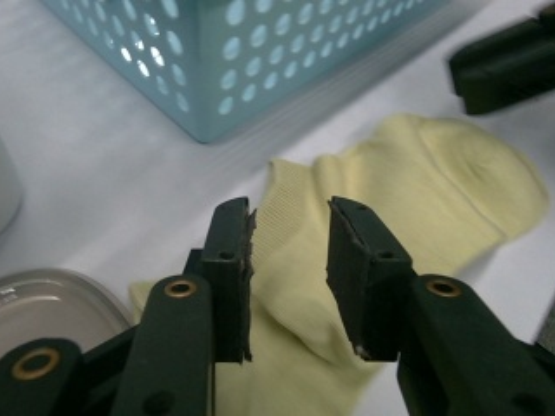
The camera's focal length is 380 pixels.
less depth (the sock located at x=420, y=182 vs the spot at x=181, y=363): spot at x=181, y=363
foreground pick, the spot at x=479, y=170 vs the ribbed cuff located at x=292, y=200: ribbed cuff located at x=292, y=200
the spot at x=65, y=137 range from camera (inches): 7.0
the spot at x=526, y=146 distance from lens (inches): 8.9
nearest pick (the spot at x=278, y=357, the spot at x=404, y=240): spot at x=278, y=357
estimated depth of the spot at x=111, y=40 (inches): 7.3
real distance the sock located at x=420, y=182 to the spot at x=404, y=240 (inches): 1.3
